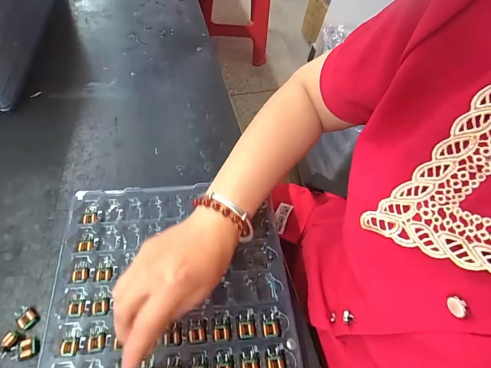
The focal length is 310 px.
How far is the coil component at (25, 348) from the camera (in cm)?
29.1
